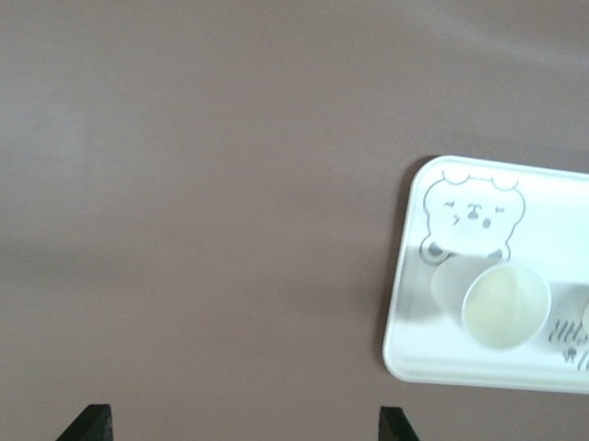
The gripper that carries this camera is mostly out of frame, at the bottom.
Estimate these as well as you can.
Moving forward 500 mm along where it's aimed, does the hand stay short of the cup seen at <499, 301>?
Answer:
No.
Tell me the along-axis distance from the gripper's tips to the tray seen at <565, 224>.
Answer:
Roughly 287 mm.
lateral delta fingertips to the cup seen at <499, 301>
Answer:
Around 214 mm right.
For alignment with the tray, would you move the gripper left or right?
Answer:
Going by the photo, right.
Vertically, in the tool's frame, how far is it from the tool tip's line to the cup seen at <499, 301>?
Answer:
Jog 3 mm up.
